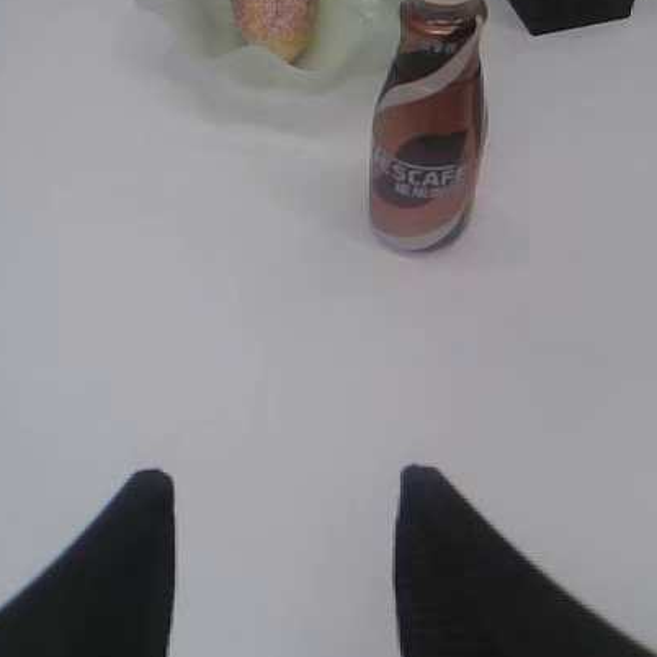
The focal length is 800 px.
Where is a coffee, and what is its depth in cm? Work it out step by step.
Pixel: (430, 129)
Edges: (380, 97), (486, 103)
Apparent span = √((486 − 380)² + (103 − 97)²) = 106 px
Actual span ≈ 5.0 cm
Depth = focal length × actual span / apparent span = 800 × 5.0 / 106 = 37.7 cm
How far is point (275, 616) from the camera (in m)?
0.339
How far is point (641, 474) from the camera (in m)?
0.367
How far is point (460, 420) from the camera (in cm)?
38.8
